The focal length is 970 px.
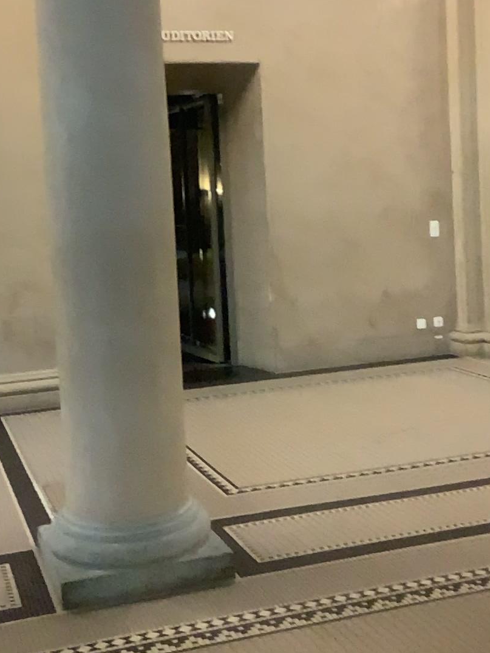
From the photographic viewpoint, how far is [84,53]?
12.3 feet

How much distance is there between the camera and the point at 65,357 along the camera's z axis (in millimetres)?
3963

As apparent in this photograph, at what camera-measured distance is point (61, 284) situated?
389cm

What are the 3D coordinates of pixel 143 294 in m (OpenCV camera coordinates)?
(-0.42, -0.13, 4.00)

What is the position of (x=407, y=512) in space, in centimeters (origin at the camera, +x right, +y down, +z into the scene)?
(74, 85, 458)

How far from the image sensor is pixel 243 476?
499 centimetres

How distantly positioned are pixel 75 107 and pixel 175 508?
171 cm

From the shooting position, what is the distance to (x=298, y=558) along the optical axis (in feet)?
13.7

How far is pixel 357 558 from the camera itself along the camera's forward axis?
4.16m

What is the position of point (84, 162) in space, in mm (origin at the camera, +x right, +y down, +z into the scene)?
(-641, -655, 3814)

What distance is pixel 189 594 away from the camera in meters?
3.87

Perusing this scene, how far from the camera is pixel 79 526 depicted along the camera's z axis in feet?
13.3

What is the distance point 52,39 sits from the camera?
368cm
